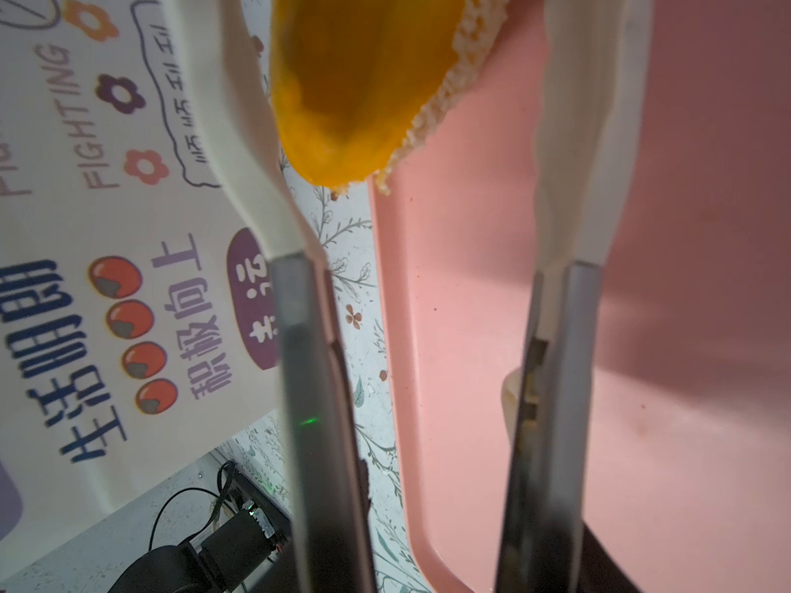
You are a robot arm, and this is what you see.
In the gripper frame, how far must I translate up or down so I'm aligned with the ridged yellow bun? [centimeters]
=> 9.6 cm up
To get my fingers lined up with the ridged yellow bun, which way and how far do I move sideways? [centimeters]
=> 1.4 cm left
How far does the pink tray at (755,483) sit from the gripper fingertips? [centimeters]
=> 9.0 cm
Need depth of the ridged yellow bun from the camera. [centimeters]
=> 7.2 cm
